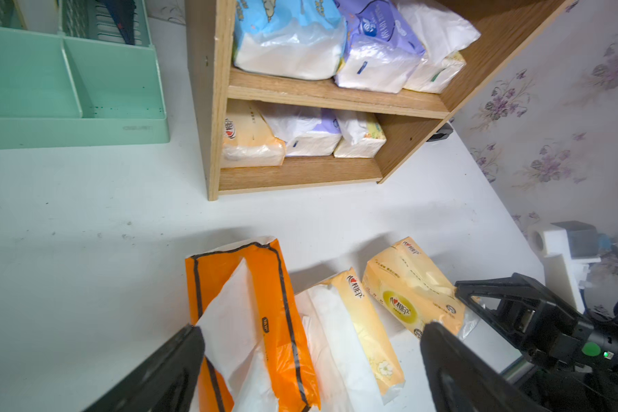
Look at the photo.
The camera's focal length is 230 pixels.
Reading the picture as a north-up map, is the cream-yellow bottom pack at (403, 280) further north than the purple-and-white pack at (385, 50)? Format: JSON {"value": "no"}
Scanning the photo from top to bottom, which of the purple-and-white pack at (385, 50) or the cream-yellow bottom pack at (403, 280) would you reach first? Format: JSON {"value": "the purple-and-white pack"}
